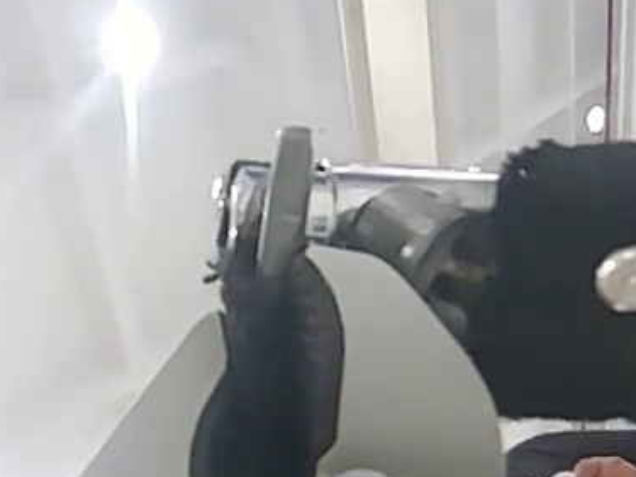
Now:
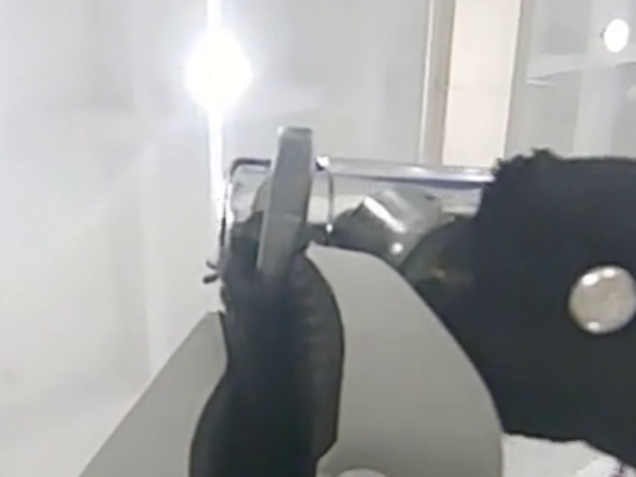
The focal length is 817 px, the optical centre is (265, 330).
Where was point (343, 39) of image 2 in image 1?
out of view
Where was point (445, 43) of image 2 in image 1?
out of view
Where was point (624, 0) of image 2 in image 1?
out of view
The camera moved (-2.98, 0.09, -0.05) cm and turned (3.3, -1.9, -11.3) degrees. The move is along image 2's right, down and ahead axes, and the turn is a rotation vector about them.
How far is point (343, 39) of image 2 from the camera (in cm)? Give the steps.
Match in image 1: out of view, so can't triangulate
Estimated depth ≈ 525.9 cm
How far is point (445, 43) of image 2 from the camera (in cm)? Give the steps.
Match in image 1: out of view, so can't triangulate
Estimated depth ≈ 537.8 cm
